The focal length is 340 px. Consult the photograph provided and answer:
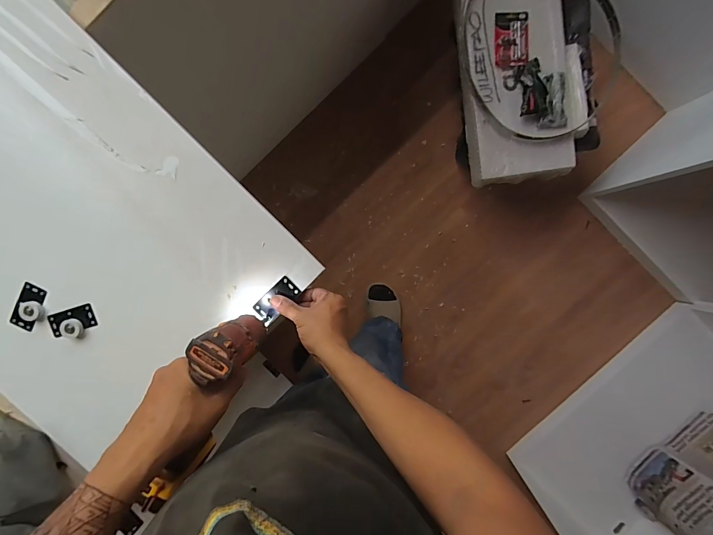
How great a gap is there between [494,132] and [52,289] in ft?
3.384

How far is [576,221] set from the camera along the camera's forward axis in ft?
3.976

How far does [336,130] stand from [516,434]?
1.308 metres

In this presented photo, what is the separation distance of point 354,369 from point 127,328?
0.379 meters

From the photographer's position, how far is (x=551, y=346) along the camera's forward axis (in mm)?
1272

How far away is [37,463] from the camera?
1.849ft

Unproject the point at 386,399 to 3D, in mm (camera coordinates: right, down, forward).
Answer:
(36, 159, 411)

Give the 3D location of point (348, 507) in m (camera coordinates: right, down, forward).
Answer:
(-0.007, 0.205, 0.292)

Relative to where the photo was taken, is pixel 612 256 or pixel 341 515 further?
pixel 612 256

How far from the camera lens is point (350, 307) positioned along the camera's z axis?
1.278m

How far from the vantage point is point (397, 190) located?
1.256m

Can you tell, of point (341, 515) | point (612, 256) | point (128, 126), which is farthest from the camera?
point (612, 256)

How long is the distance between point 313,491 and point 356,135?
1144 millimetres

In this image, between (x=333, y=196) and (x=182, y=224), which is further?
(x=333, y=196)

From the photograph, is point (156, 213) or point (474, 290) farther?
point (474, 290)

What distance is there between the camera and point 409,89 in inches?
47.08

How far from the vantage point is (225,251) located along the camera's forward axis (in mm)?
534

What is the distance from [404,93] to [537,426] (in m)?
1.350

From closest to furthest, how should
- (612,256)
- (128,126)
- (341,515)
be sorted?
(341,515), (128,126), (612,256)

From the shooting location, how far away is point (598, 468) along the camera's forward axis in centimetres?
126.3

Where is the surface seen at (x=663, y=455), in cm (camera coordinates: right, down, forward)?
(103.1, 63.3, 115.2)

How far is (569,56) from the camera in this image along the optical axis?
95.3 cm

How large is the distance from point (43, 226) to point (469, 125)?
1001mm
